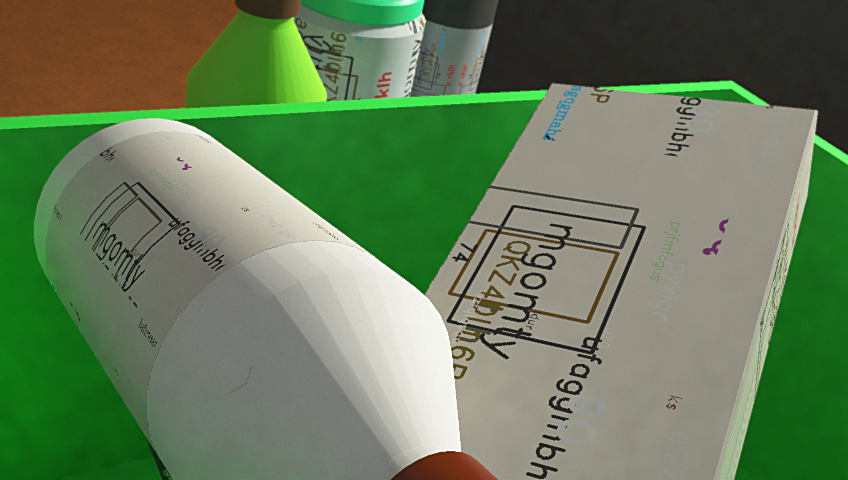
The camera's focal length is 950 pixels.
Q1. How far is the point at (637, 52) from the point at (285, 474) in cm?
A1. about 81.8 cm

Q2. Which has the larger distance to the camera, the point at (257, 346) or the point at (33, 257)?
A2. the point at (33, 257)

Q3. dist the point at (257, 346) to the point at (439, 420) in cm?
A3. about 3.9 cm

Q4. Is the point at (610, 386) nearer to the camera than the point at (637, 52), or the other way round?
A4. the point at (610, 386)

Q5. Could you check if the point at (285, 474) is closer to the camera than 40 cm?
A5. yes

